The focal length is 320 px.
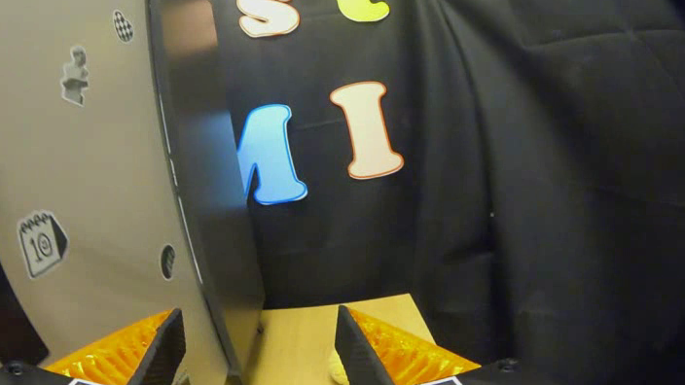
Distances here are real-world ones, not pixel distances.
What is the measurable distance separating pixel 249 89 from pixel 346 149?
33.7 cm

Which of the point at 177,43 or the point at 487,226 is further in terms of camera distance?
the point at 487,226

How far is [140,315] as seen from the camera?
21.4 cm

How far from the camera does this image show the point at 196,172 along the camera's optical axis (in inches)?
14.73

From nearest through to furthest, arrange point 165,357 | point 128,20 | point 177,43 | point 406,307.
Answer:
1. point 165,357
2. point 128,20
3. point 177,43
4. point 406,307

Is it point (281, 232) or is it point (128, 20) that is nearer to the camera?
point (128, 20)

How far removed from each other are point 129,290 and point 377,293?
844mm

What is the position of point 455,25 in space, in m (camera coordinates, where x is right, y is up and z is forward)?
(0.383, 0.550, 0.782)

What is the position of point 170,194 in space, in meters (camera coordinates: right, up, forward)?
(-0.196, -0.004, 0.320)

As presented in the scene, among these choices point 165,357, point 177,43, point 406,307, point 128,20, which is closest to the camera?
point 165,357

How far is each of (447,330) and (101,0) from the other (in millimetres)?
1228

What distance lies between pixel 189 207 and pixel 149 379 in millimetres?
301

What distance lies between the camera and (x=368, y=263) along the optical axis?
936mm

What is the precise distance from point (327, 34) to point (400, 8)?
11.58 inches

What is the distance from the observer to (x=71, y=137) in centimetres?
15.8

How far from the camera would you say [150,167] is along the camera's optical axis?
0.916 feet

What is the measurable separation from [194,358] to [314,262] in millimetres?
618

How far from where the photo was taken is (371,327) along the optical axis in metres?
0.13

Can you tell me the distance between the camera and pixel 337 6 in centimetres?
84.6

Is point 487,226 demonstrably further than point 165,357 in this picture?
Yes

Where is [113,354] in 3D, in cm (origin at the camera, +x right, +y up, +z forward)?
(-7.9, -7.2, 7.8)

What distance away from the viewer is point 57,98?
0.14m

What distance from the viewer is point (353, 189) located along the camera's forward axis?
898 mm
